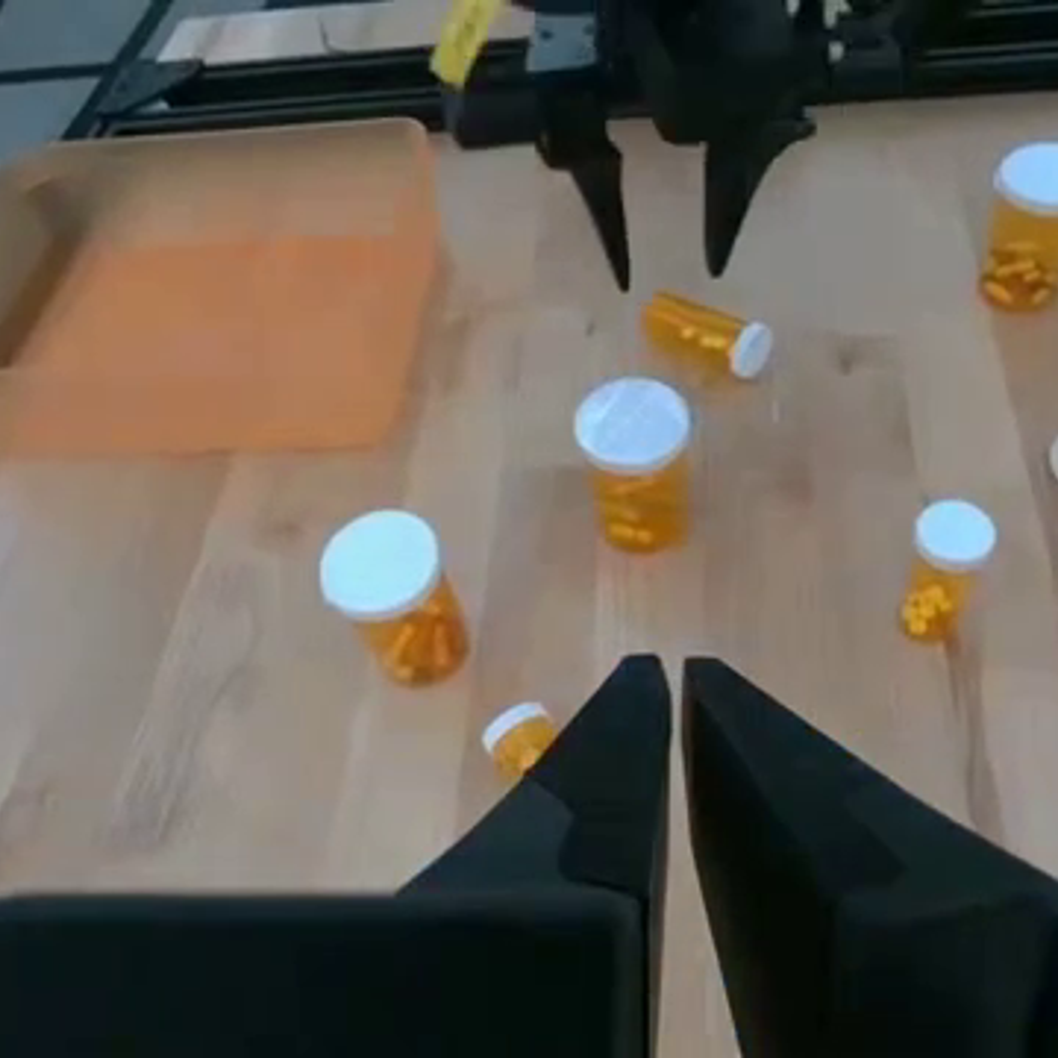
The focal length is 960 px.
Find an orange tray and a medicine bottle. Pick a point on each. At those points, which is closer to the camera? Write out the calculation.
Orange tray: at (166, 298), depth ≈ 55.1 cm
Medicine bottle: at (383, 577), depth ≈ 34.1 cm
Comparison: 34.1 < 55.1
Closer: medicine bottle
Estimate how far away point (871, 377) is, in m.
0.455
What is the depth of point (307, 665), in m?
0.400
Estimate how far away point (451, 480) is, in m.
0.448
